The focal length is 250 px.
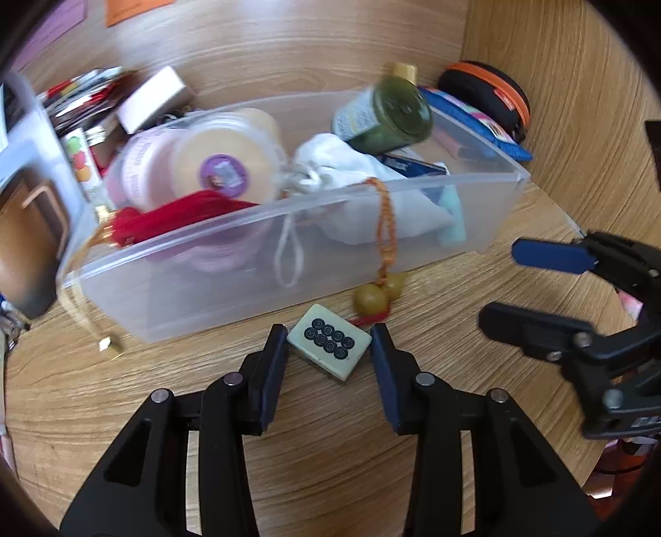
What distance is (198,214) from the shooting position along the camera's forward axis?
0.073m

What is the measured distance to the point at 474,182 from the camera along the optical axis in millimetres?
106

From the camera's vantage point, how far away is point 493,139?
0.217 metres

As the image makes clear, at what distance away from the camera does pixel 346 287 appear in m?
0.149

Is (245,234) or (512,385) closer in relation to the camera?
(245,234)

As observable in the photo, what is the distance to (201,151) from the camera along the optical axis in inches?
4.36

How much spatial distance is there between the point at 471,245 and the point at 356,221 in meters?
0.119

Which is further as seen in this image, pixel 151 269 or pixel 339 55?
pixel 339 55

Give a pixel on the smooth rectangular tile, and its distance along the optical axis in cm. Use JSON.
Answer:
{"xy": [329, 346], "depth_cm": 11.1}

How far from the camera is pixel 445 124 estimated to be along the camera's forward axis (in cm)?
16.7

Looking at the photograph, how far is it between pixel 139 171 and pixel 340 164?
119 mm

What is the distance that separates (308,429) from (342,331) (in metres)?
0.051

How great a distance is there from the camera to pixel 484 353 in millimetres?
127

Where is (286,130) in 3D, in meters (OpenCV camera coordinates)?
(-0.039, -0.123, 0.203)

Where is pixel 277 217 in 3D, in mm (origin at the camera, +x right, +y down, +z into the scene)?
(-18, -17, 84)

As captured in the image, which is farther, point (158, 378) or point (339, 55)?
point (339, 55)

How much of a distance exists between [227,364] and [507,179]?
187 millimetres

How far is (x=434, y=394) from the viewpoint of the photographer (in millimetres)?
67
